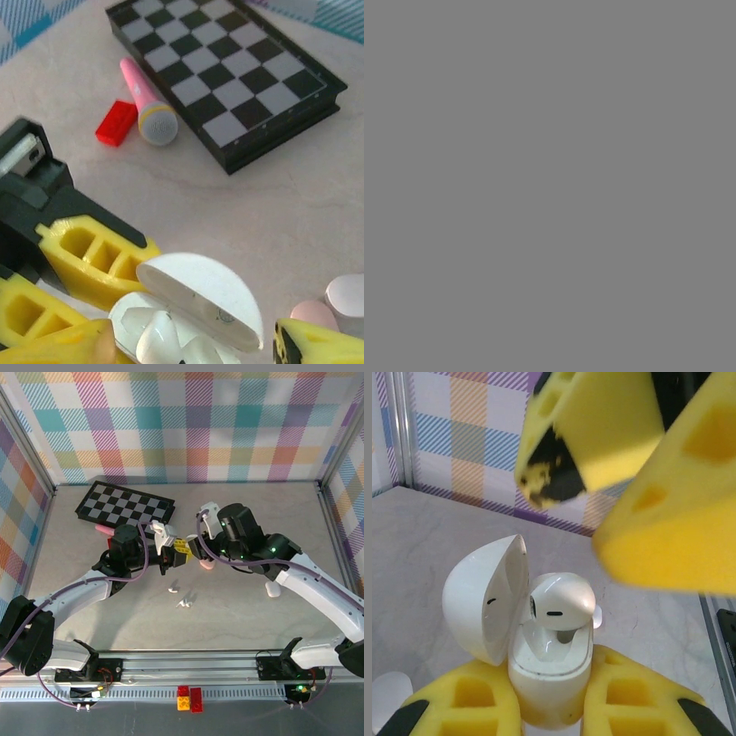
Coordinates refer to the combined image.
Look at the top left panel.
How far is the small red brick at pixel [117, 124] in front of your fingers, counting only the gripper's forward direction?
~0.410 meters.
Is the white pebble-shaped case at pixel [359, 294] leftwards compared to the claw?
No.
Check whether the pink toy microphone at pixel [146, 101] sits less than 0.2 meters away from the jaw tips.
No.
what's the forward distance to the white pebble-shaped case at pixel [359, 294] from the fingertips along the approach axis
~0.198 meters.
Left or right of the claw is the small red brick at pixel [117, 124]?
Left.
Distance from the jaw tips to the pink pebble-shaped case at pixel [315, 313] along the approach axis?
~0.188 meters.
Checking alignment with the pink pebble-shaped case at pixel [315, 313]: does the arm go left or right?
Right.
